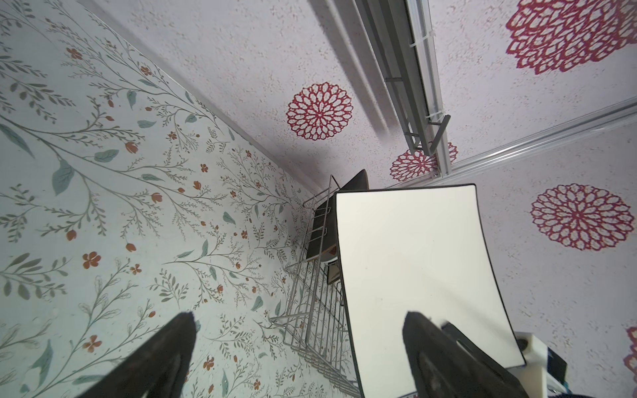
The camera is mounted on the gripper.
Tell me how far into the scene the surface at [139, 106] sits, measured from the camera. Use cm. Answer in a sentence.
Measured from the camera, the surface at [139, 106] is 35.0 centimetres away.
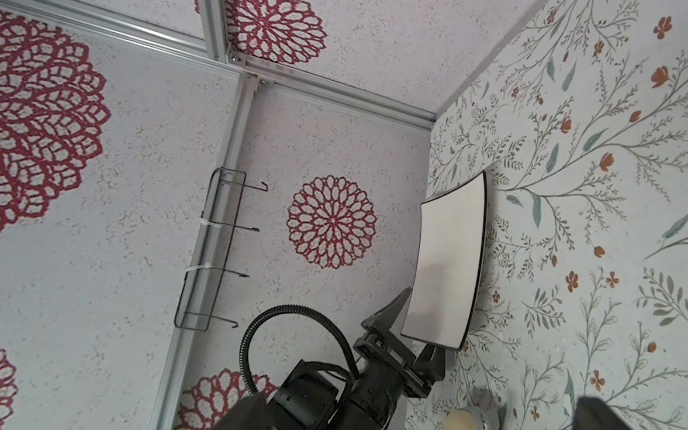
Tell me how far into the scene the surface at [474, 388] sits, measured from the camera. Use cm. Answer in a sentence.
Measured from the camera, the surface at [474, 388] is 46.3 centimetres away.
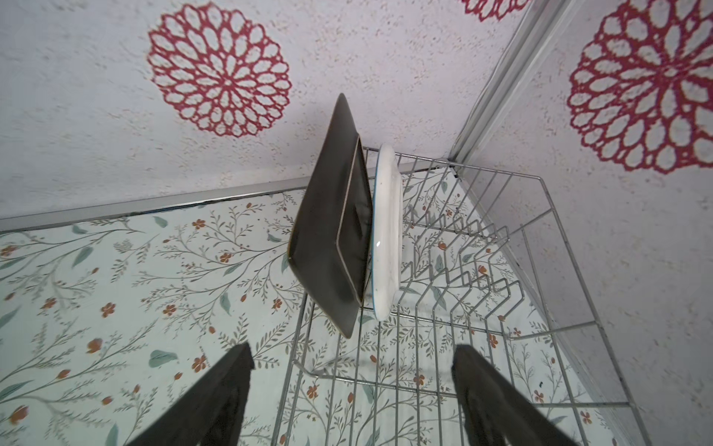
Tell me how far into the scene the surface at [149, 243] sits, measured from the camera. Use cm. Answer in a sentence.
Measured from the camera, the surface at [149, 243] is 37.6 centimetres away.
